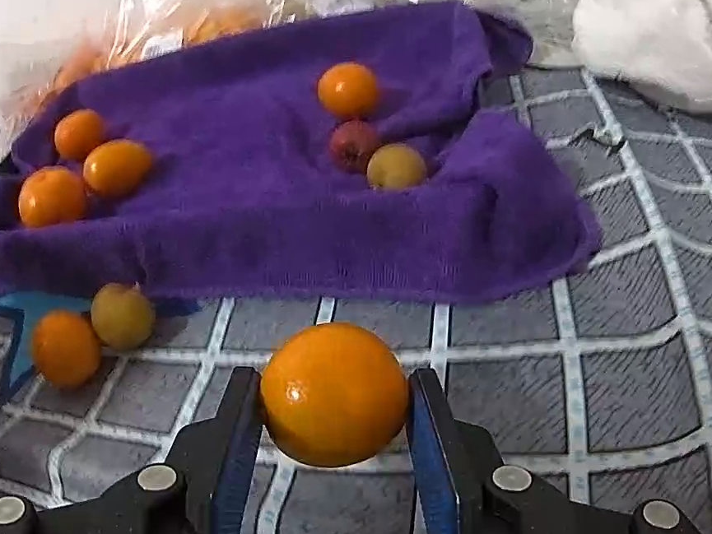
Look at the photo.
To grasp the yellow fruit at <334, 393>, what opening width is needed? Use mm.
32 mm
How far is the white cloth at <673, 22> located from the small red fruit at <353, 141>? Use mm.
173 mm
Distance from camera: which is greater, the white cloth at <673, 22> or the yellow fruit at <334, 393>?
the white cloth
From this vantage point, how far off is the purple towel? Use mm.
254 mm
